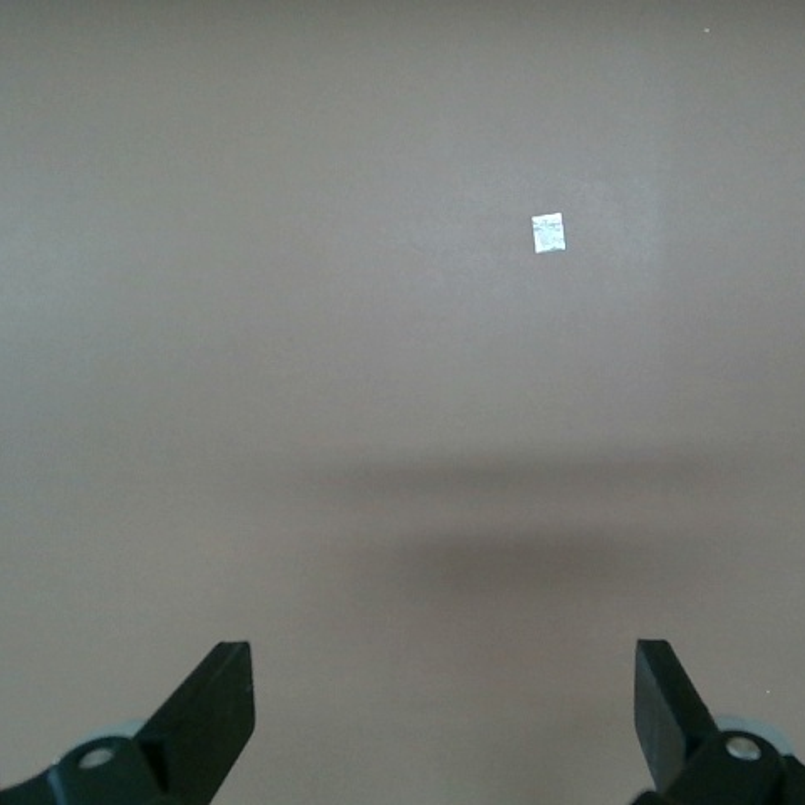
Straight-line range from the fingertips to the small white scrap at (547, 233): 42.0 centimeters.
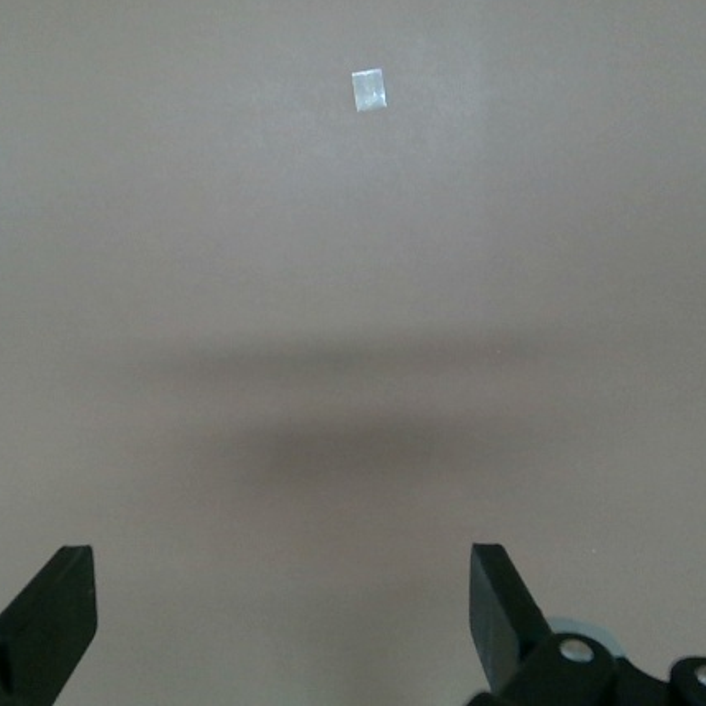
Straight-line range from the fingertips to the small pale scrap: 41.7 centimeters.
